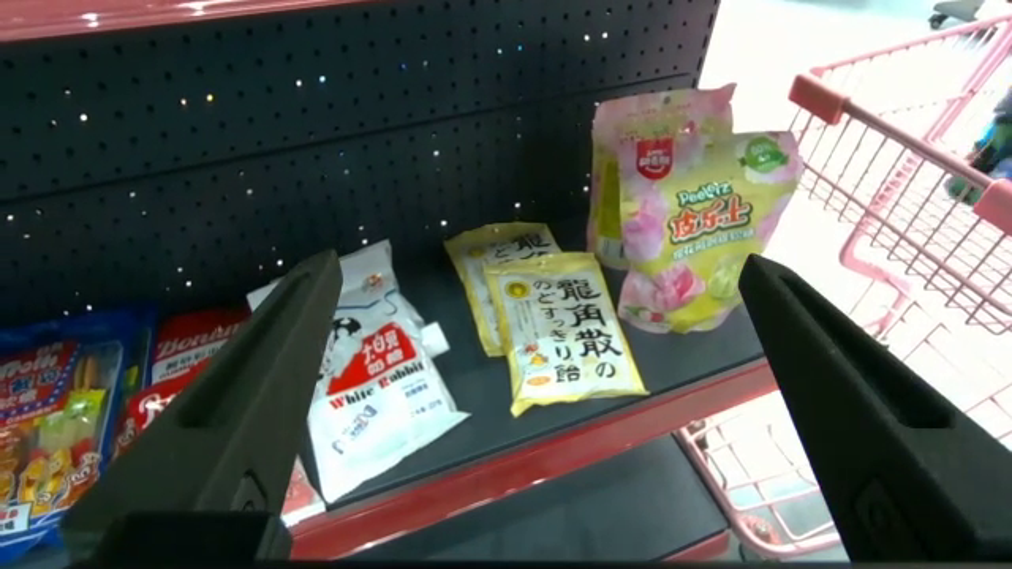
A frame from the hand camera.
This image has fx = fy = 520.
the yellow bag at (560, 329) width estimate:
4.8 inches
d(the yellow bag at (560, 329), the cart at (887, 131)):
13.5 inches
